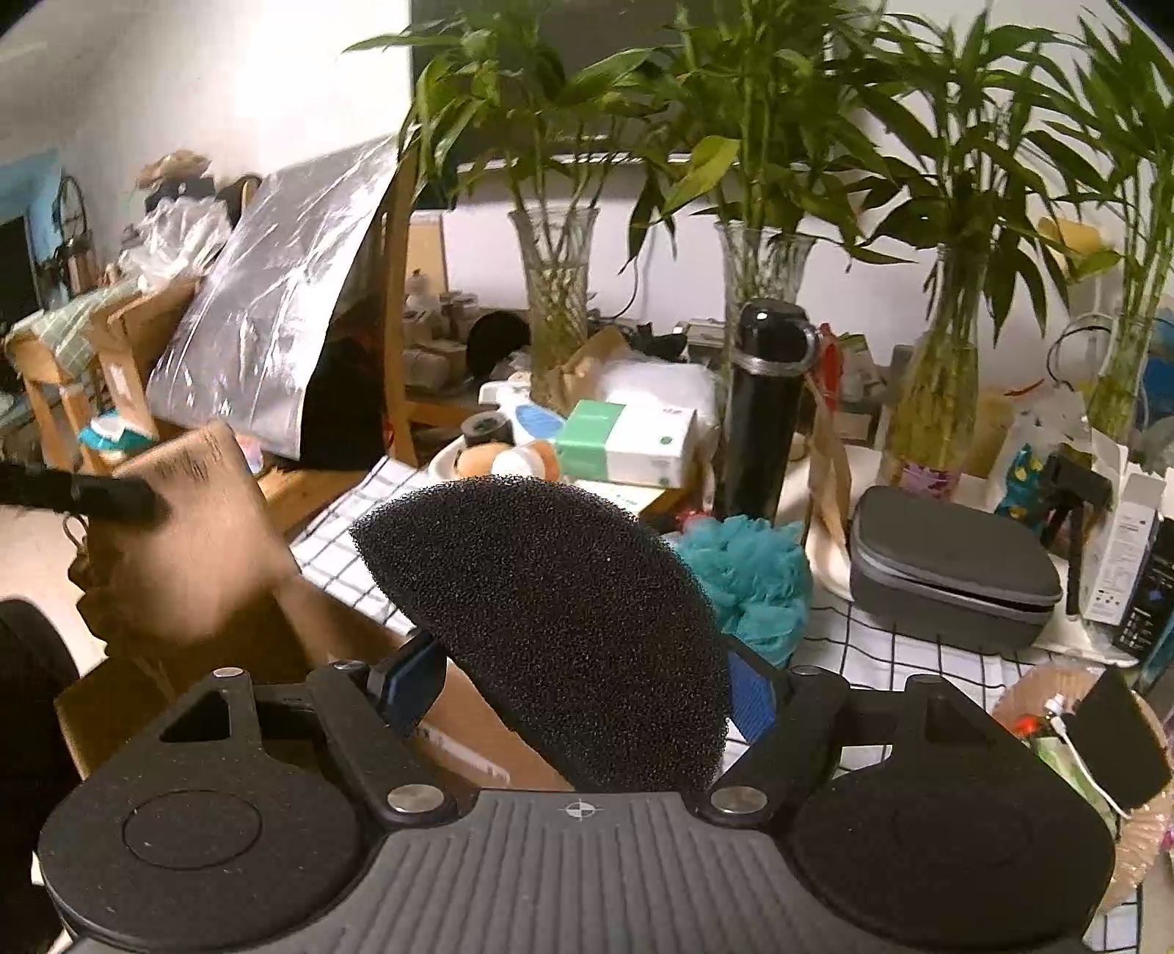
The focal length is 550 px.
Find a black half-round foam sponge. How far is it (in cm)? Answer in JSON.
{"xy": [551, 616], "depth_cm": 11.4}
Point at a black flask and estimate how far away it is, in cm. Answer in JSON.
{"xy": [763, 410], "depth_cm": 44.1}
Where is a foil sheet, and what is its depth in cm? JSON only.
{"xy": [279, 309], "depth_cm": 70.3}
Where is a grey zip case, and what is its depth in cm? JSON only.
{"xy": [946, 579], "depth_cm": 36.6}
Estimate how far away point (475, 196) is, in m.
1.191
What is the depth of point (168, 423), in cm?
83.8
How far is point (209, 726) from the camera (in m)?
0.070
